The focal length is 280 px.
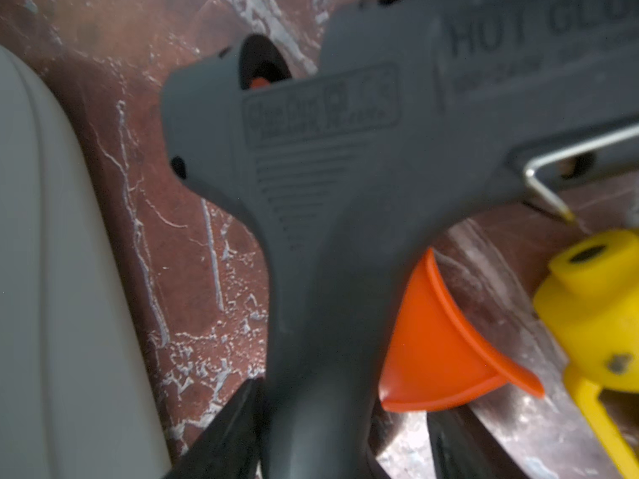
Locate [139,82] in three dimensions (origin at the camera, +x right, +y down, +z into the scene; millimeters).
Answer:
(-75, -62, 124)

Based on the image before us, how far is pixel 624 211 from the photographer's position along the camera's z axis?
67 mm

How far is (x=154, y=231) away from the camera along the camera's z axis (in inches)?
5.36

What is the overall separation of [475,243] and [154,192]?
0.131 meters

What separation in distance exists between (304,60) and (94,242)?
11.2 centimetres

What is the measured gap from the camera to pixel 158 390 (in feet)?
0.511

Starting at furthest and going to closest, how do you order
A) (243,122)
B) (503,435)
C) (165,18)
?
(165,18), (503,435), (243,122)

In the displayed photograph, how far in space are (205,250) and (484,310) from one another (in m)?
0.109

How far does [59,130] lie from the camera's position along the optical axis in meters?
0.125

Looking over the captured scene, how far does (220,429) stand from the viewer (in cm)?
7.4

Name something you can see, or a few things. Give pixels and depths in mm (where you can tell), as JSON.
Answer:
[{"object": "bench", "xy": [174, 202], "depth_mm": 128}, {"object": "grey glue gun", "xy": [340, 158]}]

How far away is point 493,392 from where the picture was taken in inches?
3.50

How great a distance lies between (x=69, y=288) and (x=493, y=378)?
147mm

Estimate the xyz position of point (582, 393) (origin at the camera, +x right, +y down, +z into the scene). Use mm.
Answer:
(63, 34, 63)

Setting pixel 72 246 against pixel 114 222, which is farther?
pixel 114 222

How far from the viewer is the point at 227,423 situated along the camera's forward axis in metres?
0.076

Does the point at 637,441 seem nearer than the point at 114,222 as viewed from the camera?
Yes

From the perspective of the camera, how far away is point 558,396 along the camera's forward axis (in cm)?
8.1
